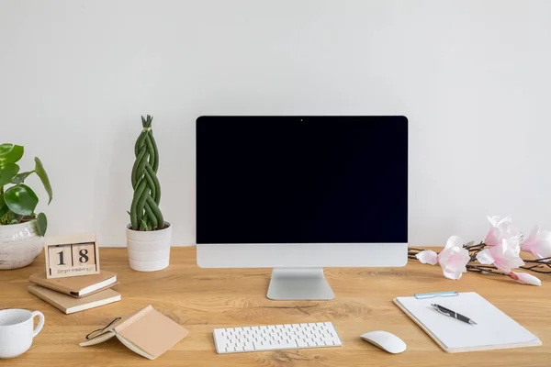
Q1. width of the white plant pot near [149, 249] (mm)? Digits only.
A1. 142

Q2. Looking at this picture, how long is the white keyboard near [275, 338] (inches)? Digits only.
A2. 11.8

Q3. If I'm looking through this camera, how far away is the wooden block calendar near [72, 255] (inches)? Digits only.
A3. 87.5

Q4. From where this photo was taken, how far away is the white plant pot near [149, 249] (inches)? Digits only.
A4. 92.5

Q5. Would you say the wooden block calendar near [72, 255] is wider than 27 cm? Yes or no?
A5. No

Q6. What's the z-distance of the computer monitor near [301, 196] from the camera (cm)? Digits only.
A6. 219.2

